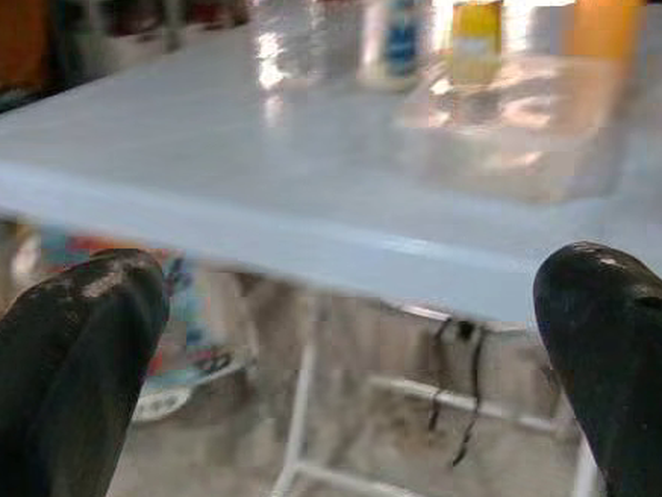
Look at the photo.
In camera coordinates, pixel 215,356 has a depth of 99.3cm.
From the viewpoint of this photo, pixel 549,220 is 35.2cm away.
Pixel 215,356 lies at a distance from pixel 176,199 of about 63.5cm.
In the depth comparison of pixel 626,344 and pixel 234,350, the closer one is pixel 626,344.
Of pixel 624,399 and pixel 176,199, the one in front from the camera's view is pixel 624,399.
The straight-line distance between pixel 549,220 and pixel 624,399 is 29.0cm.
The distance from the camera to pixel 262,221 is 37.5cm.
From pixel 262,221 to pixel 234,350 it is 65.7cm.
